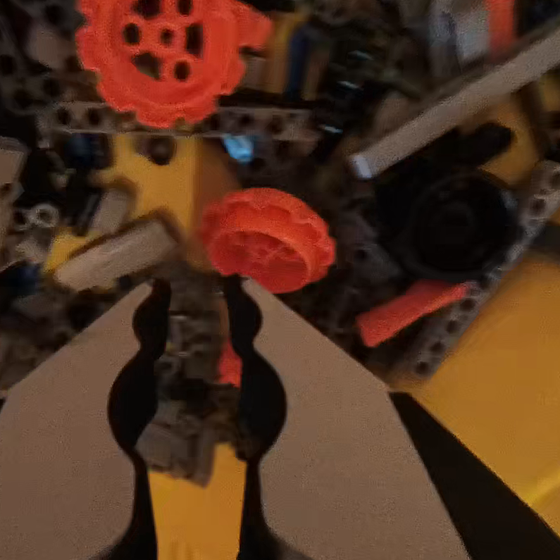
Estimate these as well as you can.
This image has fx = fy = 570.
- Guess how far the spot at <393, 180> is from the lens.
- 16.9 centimetres.
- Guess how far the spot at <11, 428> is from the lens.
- 8.2 centimetres.
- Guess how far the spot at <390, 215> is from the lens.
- 16.9 centimetres.
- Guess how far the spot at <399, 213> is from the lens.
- 16.5 centimetres.
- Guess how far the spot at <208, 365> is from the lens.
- 19.2 centimetres.
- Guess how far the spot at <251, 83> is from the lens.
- 15.8 centimetres.
